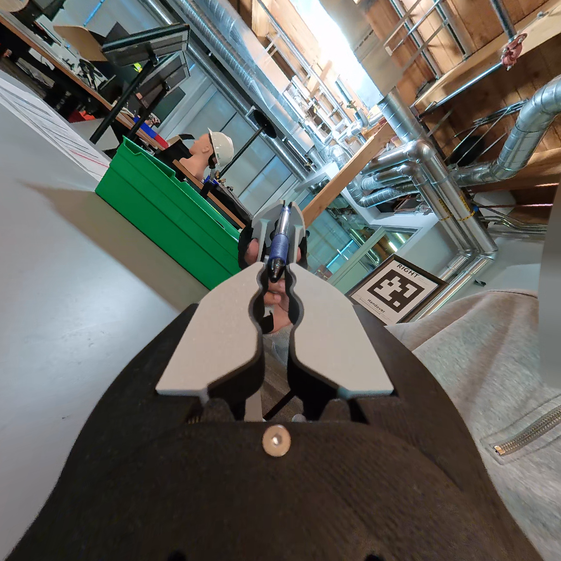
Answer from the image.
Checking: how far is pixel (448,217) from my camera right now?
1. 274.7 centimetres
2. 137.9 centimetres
1. 274.7 centimetres
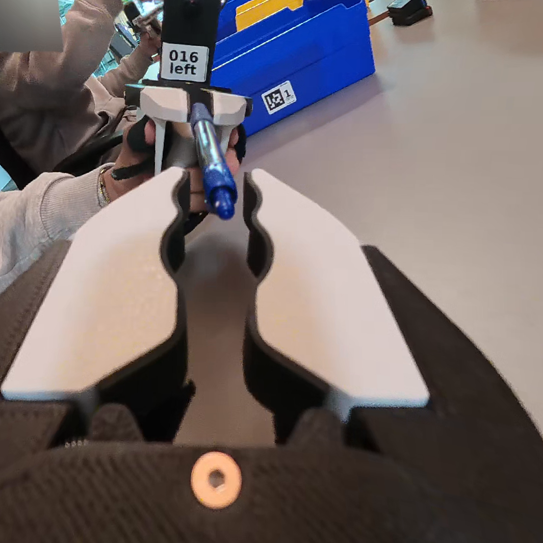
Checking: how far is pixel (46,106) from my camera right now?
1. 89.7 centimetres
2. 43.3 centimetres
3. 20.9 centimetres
1. 89.7 centimetres
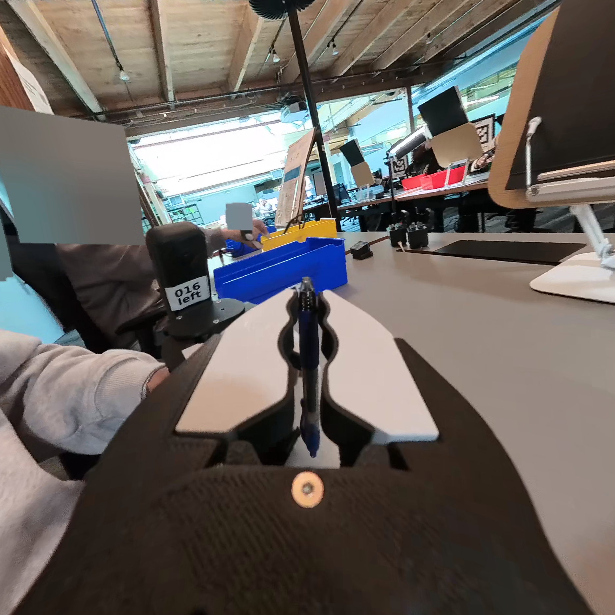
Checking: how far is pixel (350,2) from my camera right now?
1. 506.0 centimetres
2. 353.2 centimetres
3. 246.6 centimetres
2. 353.2 centimetres
